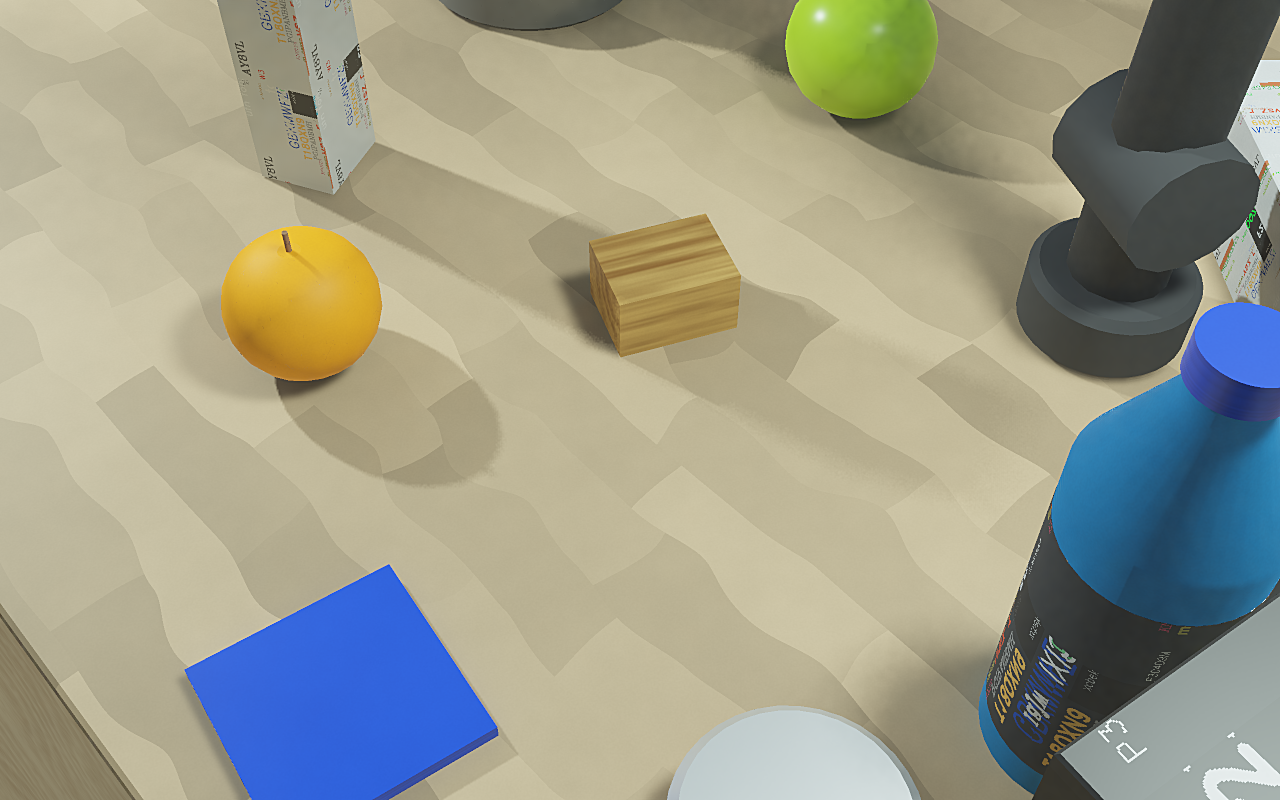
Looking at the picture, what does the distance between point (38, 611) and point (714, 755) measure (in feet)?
0.89

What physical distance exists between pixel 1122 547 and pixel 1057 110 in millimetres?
415

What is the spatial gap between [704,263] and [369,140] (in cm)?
20.7

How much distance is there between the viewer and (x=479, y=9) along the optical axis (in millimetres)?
788

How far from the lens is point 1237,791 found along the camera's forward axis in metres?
0.26

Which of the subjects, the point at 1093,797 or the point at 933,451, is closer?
the point at 1093,797

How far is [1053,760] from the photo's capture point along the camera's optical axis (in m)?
0.27

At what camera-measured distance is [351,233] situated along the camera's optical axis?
27.03 inches

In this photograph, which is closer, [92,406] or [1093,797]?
[1093,797]

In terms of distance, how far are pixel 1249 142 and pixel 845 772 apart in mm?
359

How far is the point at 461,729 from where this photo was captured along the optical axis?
50.7 centimetres

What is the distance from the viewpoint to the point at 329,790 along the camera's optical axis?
49.2 centimetres

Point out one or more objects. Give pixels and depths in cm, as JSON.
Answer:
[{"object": "bottle", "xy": [1145, 544], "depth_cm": 38.9}]

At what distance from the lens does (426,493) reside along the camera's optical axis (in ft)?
1.92

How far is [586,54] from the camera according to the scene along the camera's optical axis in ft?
2.56

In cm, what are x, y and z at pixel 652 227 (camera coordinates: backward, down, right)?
(-64.1, -7.8, 0.6)

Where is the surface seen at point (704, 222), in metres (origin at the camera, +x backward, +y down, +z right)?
(-0.643, -0.081, 0.029)

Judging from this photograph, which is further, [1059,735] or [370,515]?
[370,515]
